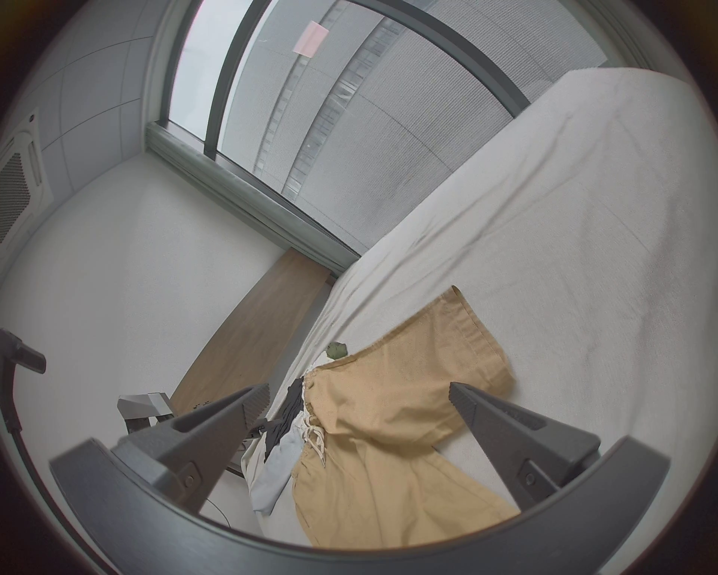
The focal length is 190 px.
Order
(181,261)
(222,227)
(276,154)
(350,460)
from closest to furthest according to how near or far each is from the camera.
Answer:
1. (350,460)
2. (181,261)
3. (276,154)
4. (222,227)

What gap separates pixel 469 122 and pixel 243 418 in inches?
50.11

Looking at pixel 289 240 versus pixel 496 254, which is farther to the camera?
pixel 289 240

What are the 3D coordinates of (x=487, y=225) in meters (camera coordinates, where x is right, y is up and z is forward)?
(0.277, 0.136, 0.356)

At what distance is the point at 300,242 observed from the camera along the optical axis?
1.410m

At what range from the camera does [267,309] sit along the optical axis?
1.171 metres

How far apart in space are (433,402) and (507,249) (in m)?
0.272

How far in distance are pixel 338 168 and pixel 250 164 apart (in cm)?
77.8

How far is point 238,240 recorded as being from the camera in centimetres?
135.4

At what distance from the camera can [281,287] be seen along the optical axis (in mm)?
1293

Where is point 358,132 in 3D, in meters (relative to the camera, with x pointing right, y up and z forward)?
(-0.002, 0.893, 0.925)

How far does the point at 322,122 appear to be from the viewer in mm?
927

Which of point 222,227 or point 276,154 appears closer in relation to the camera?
point 276,154

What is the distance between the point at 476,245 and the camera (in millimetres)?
357

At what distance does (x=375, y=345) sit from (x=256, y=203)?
1.336 meters

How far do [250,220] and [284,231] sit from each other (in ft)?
1.128

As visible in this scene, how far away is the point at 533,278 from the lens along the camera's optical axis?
0.204 metres

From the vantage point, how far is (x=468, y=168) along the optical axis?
663mm

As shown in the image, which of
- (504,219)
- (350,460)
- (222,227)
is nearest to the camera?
(350,460)

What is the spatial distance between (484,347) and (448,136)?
109.3 cm

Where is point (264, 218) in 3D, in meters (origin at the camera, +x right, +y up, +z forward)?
(-0.703, 0.526, 1.319)

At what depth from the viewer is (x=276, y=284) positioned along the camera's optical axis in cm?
128.8

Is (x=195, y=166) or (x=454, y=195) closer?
(x=454, y=195)
